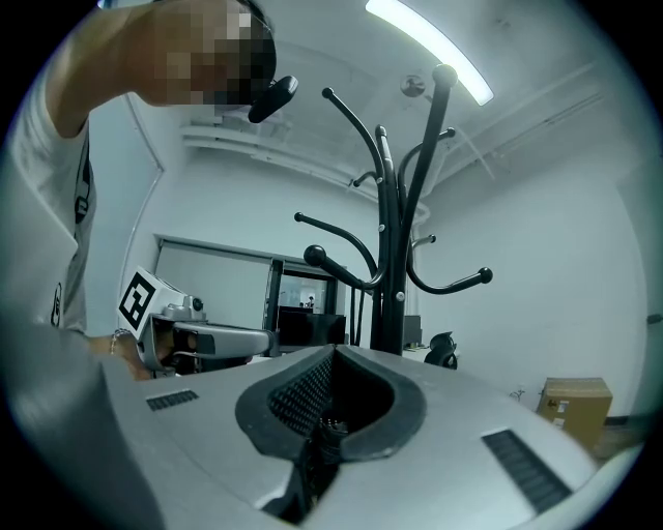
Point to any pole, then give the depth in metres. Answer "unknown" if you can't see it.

(x=392, y=299), 0.20m

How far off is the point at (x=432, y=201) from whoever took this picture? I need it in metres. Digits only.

2.34

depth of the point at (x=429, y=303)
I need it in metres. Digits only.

2.19

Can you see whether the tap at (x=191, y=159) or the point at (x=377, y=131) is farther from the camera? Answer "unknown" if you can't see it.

unknown

